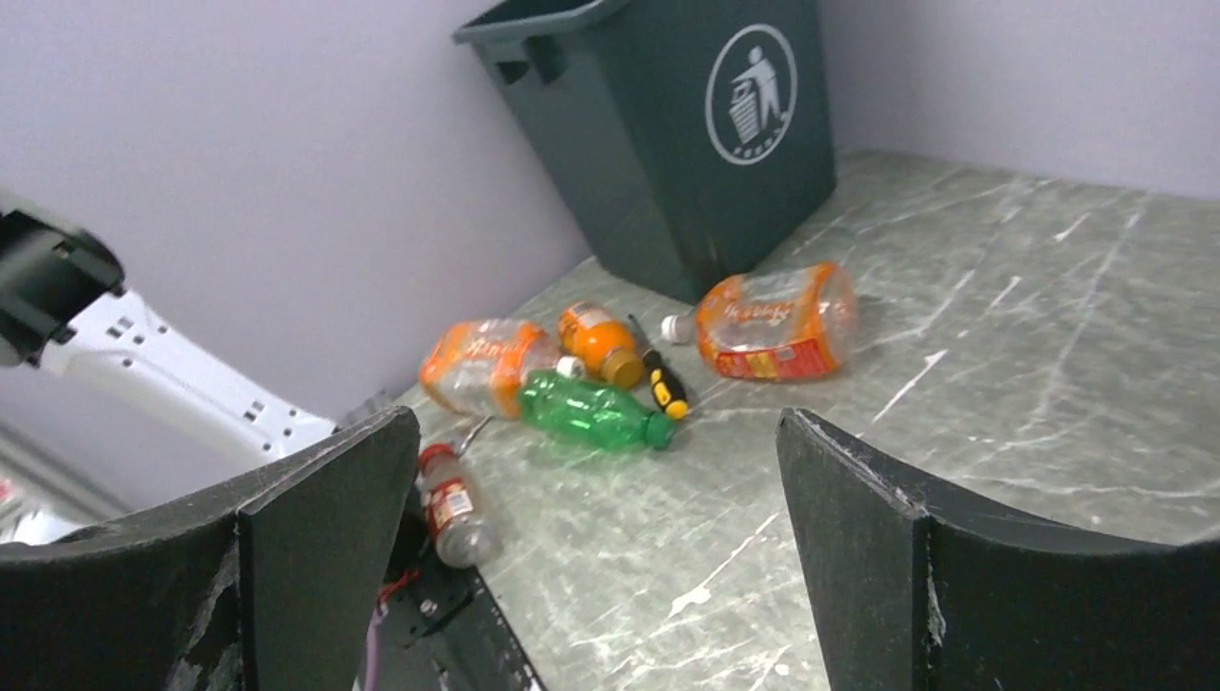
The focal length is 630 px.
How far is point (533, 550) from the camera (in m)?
0.56
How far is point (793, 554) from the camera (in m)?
0.46
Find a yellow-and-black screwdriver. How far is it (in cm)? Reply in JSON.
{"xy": [666, 387], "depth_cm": 60.3}
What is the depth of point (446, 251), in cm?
81.2
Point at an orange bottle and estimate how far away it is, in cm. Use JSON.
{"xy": [594, 337], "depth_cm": 66.6}
